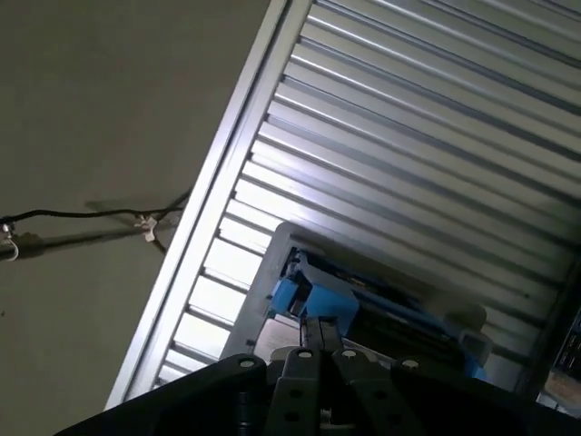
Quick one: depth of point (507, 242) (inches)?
13.3 in
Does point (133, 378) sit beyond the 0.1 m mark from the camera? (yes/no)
Yes
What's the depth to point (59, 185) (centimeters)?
113.2 cm
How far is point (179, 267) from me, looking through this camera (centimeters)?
34.3 cm
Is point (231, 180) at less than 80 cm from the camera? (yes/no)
Yes
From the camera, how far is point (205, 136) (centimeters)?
111.2 cm
